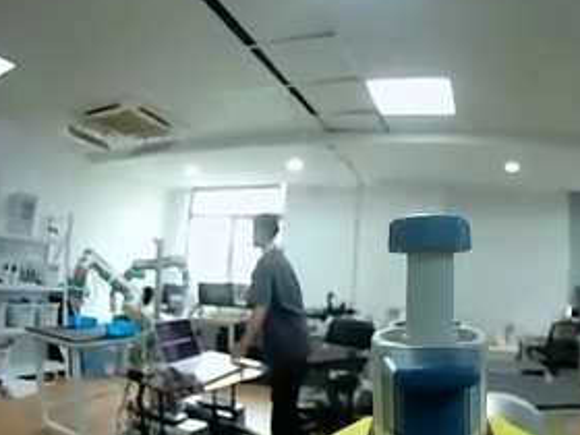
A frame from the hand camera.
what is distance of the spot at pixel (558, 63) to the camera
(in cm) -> 222.1 centimeters, roughly.
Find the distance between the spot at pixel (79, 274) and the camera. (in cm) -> That's 252.5 centimeters.
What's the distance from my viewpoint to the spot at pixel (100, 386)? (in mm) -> Around 4144 millimeters.
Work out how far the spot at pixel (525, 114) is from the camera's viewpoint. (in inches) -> That's 120.6 inches.
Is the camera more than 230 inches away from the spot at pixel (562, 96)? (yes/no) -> no
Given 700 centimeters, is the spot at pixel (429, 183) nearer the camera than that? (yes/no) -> yes
